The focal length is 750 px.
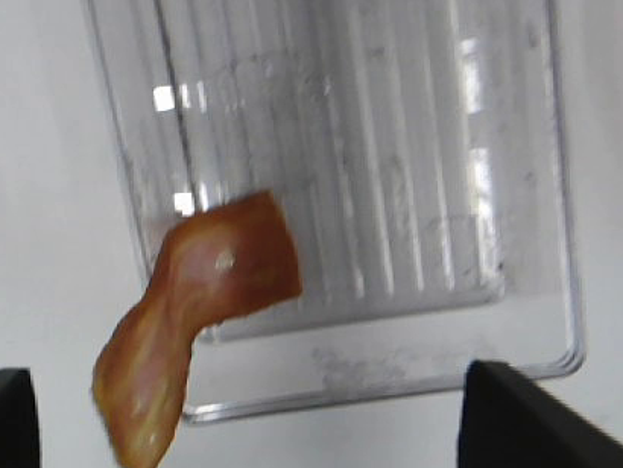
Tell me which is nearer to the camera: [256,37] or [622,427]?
[256,37]

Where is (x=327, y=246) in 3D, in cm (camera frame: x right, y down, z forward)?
(0.6, 0.5, 28.0)

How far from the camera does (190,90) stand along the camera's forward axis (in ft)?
0.859

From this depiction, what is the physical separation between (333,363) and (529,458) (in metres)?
0.195

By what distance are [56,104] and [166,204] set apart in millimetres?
52

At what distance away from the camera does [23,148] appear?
260 mm

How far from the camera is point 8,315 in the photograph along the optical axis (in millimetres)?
274

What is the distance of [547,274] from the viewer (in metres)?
0.292

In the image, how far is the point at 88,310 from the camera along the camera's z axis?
27.7 centimetres

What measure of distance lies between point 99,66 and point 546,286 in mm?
183

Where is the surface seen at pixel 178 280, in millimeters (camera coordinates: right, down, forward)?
(-46, 16, 257)

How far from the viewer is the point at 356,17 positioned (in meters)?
0.262

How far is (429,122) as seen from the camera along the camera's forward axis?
0.273m

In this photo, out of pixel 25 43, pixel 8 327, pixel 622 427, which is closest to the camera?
pixel 25 43

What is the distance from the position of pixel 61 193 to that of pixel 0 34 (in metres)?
0.059

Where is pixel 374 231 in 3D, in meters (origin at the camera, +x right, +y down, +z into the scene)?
(0.023, -0.001, 0.281)

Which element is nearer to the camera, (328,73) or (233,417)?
(328,73)

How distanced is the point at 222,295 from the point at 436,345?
85 mm

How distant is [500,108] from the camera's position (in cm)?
27.4

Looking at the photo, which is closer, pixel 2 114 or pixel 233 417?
pixel 2 114

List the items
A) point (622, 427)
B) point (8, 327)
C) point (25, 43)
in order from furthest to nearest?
point (622, 427) > point (8, 327) > point (25, 43)

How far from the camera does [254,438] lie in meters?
0.296
